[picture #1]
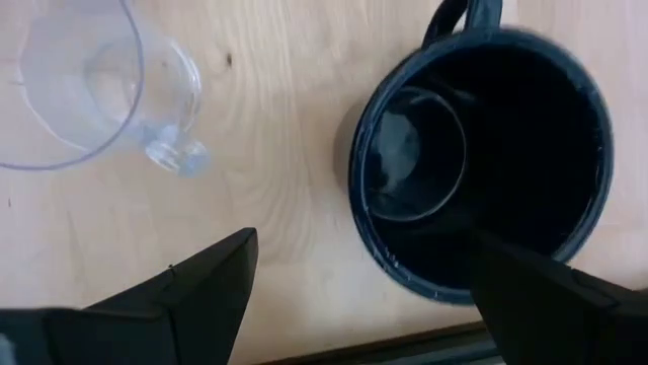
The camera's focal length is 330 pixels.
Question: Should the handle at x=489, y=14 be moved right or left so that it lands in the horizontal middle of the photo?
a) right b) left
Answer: b

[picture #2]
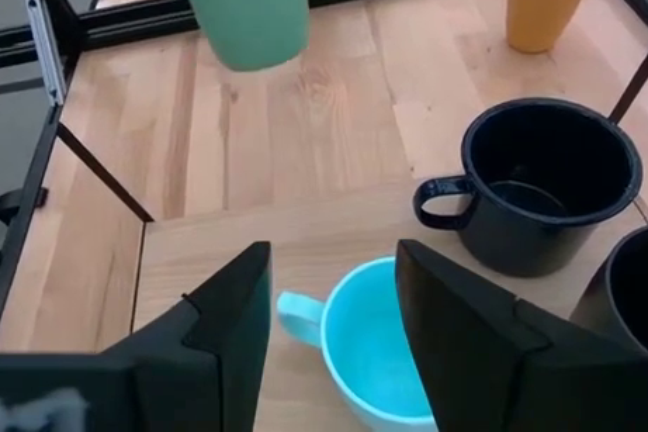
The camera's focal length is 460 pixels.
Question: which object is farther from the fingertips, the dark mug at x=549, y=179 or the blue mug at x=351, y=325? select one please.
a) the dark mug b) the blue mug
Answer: a

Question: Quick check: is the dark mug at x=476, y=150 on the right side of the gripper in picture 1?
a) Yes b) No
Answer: a

